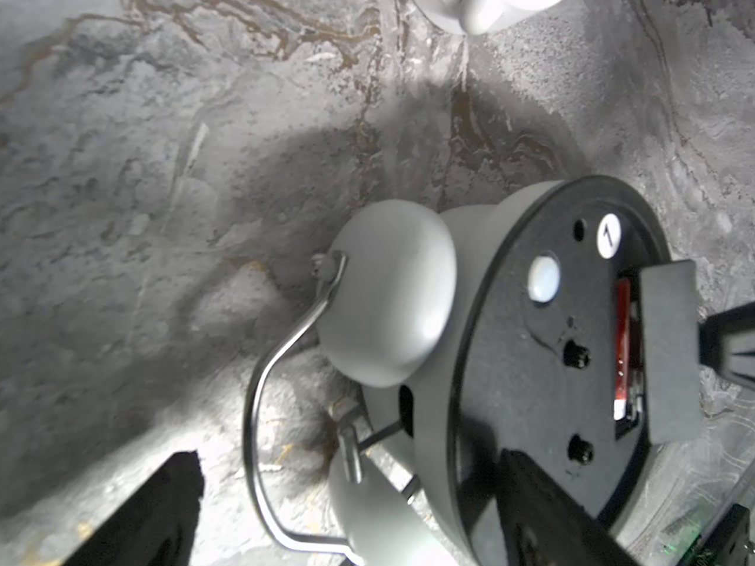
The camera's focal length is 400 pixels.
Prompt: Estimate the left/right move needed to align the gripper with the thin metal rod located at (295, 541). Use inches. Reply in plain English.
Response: In the left-right direction, the thin metal rod located at (295, 541) is displaced from the claw by 0.7 inches to the left.

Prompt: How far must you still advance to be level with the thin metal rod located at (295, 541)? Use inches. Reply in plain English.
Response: The fingertips would come level with the thin metal rod located at (295, 541) after a forward move of 0.3 inches.

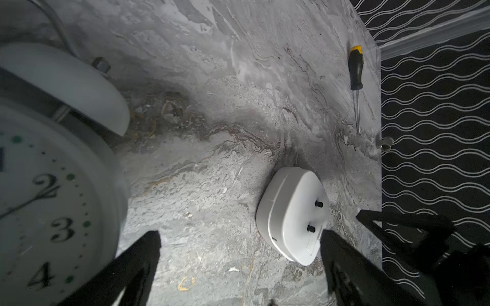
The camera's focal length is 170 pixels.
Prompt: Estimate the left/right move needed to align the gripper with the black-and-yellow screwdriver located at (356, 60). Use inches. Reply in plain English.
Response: In the left-right direction, the black-and-yellow screwdriver located at (356, 60) is displaced from the claw by 9.9 inches to the right.

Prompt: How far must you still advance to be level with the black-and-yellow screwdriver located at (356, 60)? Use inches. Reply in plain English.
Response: The fingertips would come level with the black-and-yellow screwdriver located at (356, 60) after a forward move of 13.7 inches.

